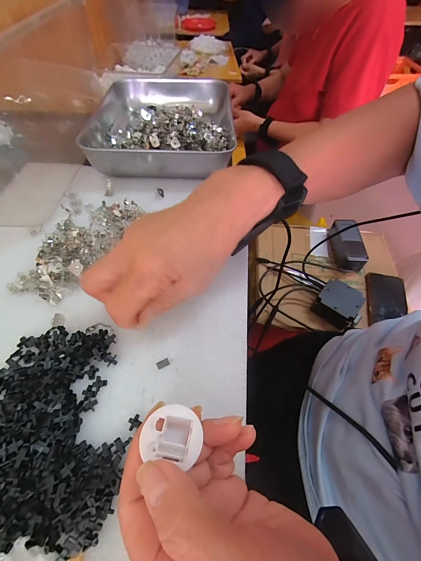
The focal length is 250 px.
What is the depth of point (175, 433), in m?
0.132
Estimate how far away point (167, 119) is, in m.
0.358
